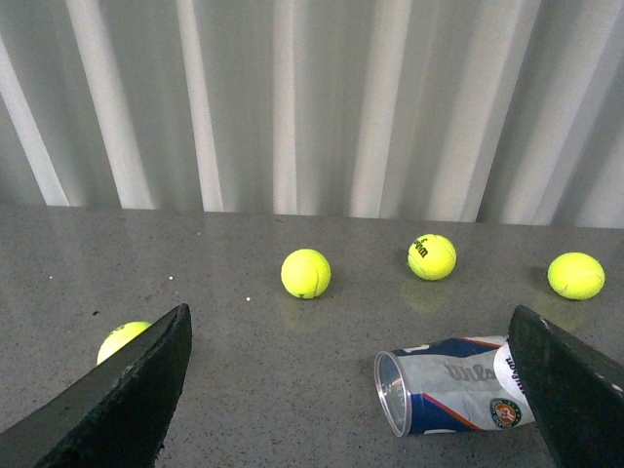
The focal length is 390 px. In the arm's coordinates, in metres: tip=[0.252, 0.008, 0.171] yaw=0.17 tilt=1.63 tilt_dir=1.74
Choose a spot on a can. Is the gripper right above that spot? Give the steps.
Can: at (453, 384)
Going straight down, the gripper lands: below the image
Gap right in the image ≈ 0.114 m
Gap up in the image ≈ 0.149 m
Image right, in the arm's axes = (cos(yaw), sin(yaw)) = (cos(0.17), sin(0.17)) = (0.986, 0.169)
Image up, in the arm's axes = (-sin(yaw), cos(yaw)) = (-0.169, 0.986)
Move = gap right * image right + gap up * image up = 0.114 * (0.986, 0.169) + 0.149 * (-0.169, 0.986) = (0.087, 0.166) m
Goal = tip + move = (0.252, 0.008) + (0.087, 0.166) = (0.339, 0.174) m
Distance to move = sqrt(0.087^2 + 0.166^2) = 0.187 m
Lined up (within 0.02 m)? 0.187 >= 0.02, so no
